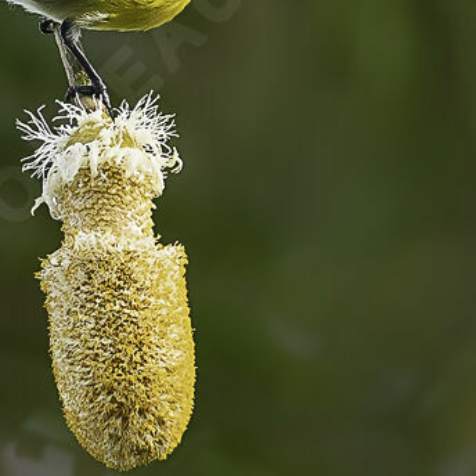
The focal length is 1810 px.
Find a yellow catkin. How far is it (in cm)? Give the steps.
Location: (114, 284)
Endpoints: (97, 110), (136, 467)
Apparent span = √((136 - 97)² + (467 - 110)²) = 359 px
Actual span ≈ 8.9 cm
Distance = focal length · actual span / apparent span = 1810 · 8.9 / 359 = 44.9 cm
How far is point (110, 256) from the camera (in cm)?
44.7
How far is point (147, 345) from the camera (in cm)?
44.3
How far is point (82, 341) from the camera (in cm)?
44.1
